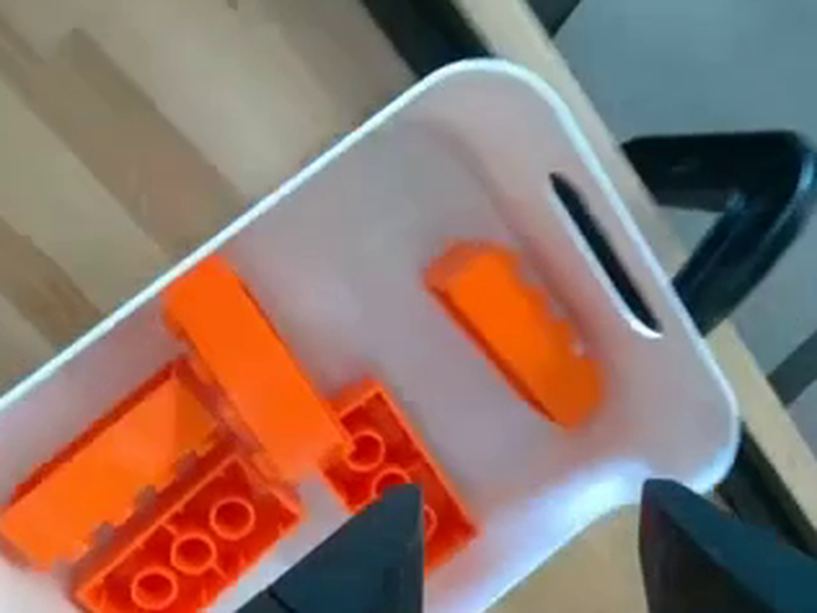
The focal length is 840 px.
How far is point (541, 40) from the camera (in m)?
0.28
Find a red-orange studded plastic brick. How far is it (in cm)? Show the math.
Location: (383, 461)
Edge pixels: (349, 508), (428, 454)
Span in pixels = sqrt((428 - 349)^2 + (508 - 454)^2) = 96 px
True span: about 3.1 cm
Distance = focal length * true span / span in pixels = 840 * 3.1 / 96 = 27.1 cm
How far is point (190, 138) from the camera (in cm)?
25.6
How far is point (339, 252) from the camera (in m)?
0.27
